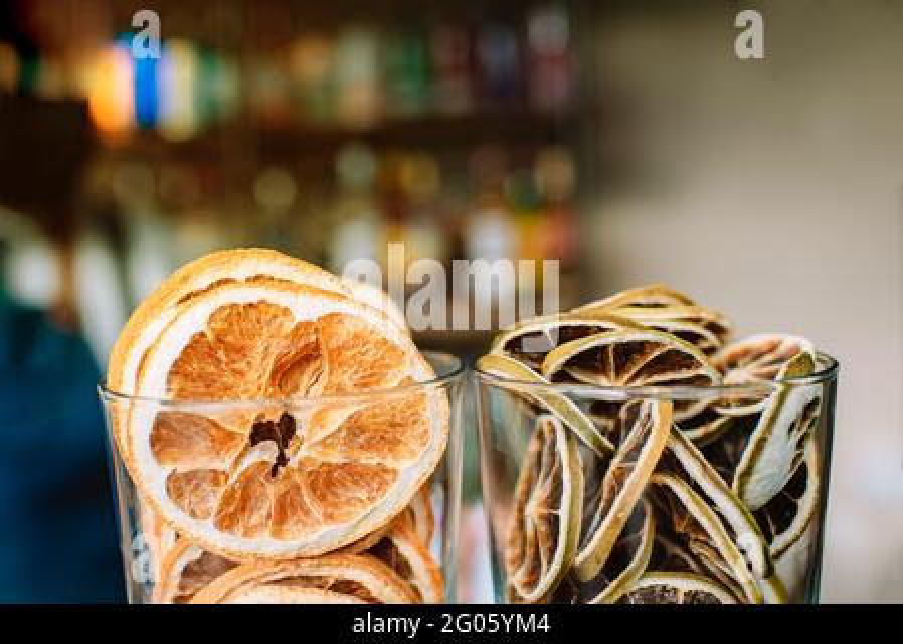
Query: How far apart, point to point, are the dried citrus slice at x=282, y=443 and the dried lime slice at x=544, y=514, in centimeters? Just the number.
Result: 6.3
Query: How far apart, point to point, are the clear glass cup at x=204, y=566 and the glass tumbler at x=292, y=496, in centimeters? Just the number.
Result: 2.8
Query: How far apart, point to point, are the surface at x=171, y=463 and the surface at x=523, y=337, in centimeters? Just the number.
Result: 8.8
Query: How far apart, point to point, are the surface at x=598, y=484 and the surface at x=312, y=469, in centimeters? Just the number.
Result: 6.6
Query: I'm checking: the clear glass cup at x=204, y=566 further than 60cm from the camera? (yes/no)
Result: No
